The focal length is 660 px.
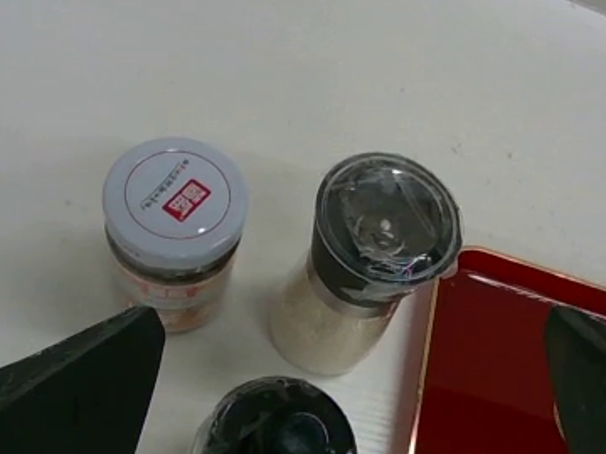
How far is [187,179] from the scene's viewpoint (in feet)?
0.97

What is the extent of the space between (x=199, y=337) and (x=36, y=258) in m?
0.10

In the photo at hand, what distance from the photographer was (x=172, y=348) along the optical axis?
0.35 m

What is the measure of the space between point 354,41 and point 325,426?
1.098 feet

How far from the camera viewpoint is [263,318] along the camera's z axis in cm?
37.3

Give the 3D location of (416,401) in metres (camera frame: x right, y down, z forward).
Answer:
(0.063, 0.097, 0.357)

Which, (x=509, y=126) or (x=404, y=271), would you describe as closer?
(x=404, y=271)

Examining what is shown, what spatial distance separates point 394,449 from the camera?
0.35 m

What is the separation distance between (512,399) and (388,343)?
82mm

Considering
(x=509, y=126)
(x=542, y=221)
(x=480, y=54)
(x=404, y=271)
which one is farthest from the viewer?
(x=480, y=54)

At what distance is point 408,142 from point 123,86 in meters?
0.19

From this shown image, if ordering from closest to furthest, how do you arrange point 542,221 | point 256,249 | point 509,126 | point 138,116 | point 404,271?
1. point 404,271
2. point 256,249
3. point 138,116
4. point 542,221
5. point 509,126

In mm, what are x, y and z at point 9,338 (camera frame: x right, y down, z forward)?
(-146, 56, 342)

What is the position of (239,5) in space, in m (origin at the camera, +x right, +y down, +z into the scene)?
(-0.044, -0.159, 0.484)

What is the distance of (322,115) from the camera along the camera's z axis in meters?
0.45

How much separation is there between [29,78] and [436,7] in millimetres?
308

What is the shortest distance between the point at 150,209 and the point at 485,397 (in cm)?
22.0

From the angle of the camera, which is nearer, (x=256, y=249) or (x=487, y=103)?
(x=256, y=249)

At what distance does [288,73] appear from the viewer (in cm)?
46.3

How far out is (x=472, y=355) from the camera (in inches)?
15.13

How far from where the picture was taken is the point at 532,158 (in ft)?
1.55

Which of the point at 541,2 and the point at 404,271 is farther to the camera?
the point at 541,2

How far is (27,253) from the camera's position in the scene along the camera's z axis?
0.36 metres
